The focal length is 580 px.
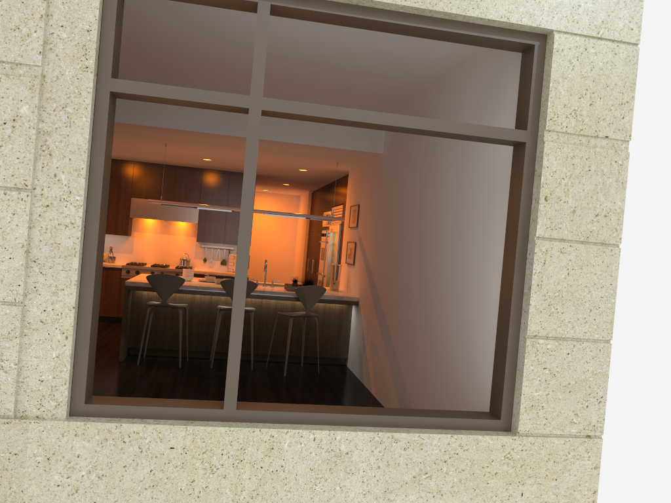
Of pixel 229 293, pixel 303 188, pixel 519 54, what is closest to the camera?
pixel 519 54

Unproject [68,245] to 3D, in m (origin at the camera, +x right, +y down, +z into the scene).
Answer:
(-1.27, -0.03, 2.77)

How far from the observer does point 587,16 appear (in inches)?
124

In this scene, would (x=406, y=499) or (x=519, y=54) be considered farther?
(x=519, y=54)

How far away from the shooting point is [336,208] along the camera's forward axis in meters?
9.26

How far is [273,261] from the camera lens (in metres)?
13.7

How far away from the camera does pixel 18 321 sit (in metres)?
2.73

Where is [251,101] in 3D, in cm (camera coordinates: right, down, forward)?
(-42, -76, 294)

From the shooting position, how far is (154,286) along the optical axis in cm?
644

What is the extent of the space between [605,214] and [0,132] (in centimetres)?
310

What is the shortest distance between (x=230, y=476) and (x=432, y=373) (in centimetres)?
203

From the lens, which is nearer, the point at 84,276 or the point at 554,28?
the point at 84,276

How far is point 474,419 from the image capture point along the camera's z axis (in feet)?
10.4

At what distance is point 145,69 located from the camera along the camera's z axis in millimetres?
5371

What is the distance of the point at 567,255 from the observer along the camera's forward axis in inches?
125

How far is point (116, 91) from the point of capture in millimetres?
2837

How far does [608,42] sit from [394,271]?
298 cm

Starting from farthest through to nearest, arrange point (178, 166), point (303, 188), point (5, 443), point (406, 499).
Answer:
point (303, 188)
point (178, 166)
point (406, 499)
point (5, 443)

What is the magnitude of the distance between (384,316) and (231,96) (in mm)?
3442

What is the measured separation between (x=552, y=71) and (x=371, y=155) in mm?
3663

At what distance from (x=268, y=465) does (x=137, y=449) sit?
643 mm

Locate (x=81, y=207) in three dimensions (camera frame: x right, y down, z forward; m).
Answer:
(-1.21, -0.21, 2.78)

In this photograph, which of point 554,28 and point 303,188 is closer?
point 554,28
